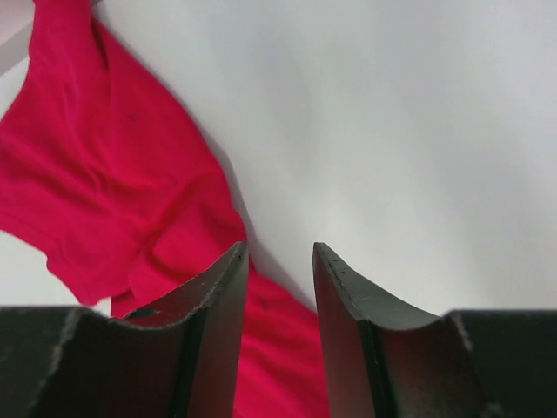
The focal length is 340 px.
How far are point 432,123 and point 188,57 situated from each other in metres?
0.200

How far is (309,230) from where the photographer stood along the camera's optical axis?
11.08 inches

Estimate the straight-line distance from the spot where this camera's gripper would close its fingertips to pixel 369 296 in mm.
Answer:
66

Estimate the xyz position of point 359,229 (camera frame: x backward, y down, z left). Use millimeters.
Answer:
(-271, 16, -63)

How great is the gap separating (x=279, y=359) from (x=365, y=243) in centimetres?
12.4

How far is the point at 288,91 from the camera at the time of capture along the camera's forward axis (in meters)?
0.266

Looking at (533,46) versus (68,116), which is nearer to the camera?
(533,46)

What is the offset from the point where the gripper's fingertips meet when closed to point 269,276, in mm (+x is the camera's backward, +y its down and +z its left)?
(-146, 41, 8)

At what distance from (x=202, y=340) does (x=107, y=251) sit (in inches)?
11.18

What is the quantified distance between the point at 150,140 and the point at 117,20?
0.107 metres

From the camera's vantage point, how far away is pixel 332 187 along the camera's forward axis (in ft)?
0.888

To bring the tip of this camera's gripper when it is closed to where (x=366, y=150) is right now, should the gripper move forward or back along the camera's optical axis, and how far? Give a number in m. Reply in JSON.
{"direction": "forward", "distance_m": 0.110}

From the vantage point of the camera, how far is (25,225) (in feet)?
1.087

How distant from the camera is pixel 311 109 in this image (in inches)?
10.39

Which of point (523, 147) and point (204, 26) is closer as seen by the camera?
point (523, 147)

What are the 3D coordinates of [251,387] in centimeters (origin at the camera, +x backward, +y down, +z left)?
(-30.1, 15.9, 2.6)

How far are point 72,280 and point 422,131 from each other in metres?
0.342

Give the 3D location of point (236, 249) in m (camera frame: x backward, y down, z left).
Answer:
(-0.137, 0.016, 0.018)

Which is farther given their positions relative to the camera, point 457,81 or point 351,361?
point 457,81

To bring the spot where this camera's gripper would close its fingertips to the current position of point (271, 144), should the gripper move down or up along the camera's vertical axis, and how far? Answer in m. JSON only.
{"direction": "up", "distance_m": 0.070}

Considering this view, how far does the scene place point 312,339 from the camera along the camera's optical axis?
0.940ft

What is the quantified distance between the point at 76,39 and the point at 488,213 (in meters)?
0.349

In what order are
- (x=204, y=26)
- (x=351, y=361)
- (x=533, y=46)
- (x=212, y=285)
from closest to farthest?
1. (x=351, y=361)
2. (x=212, y=285)
3. (x=533, y=46)
4. (x=204, y=26)

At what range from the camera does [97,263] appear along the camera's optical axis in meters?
0.319

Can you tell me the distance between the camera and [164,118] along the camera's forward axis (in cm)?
28.3

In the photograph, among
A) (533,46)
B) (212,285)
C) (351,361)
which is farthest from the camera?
(533,46)

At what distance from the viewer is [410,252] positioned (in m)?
0.265
